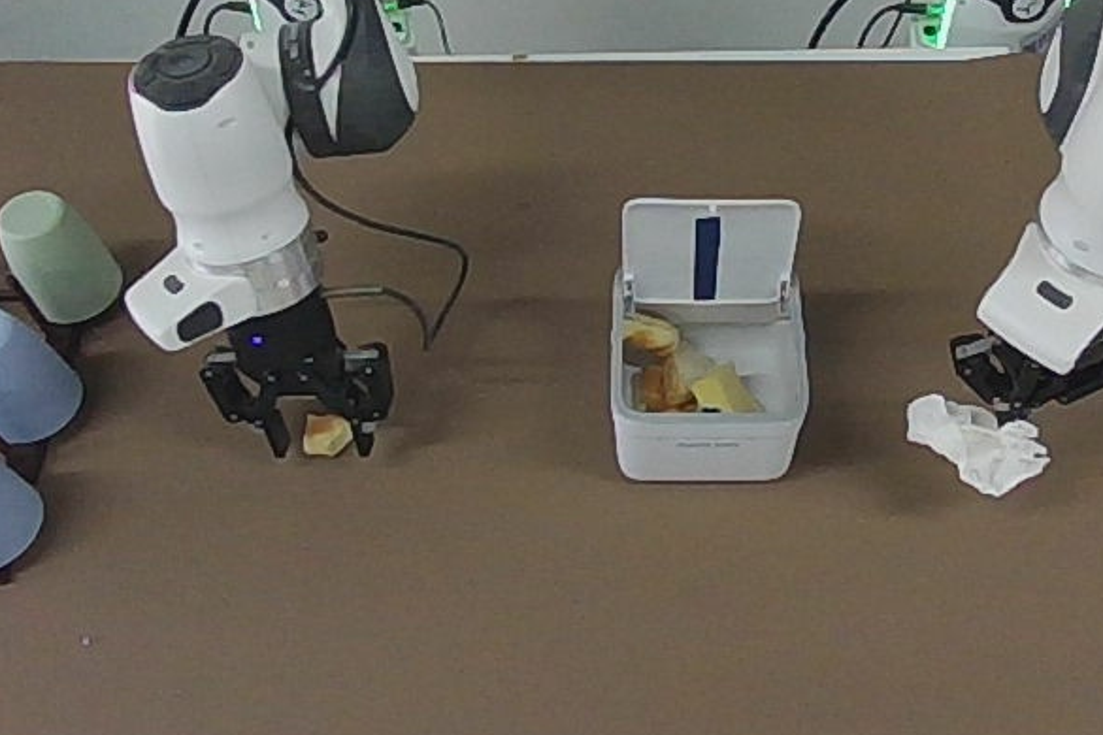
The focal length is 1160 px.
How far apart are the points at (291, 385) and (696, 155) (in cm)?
47.1
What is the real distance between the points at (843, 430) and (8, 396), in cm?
67.1
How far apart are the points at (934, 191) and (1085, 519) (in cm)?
35.5
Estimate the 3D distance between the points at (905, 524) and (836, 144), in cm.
41.4
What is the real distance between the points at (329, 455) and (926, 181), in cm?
61.9
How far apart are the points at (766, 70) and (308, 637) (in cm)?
72.2
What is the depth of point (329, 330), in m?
0.864
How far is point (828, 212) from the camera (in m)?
1.124
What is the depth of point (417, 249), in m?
1.089
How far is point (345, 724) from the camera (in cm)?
83.8
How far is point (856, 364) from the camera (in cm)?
102.2
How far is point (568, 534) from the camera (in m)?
0.923
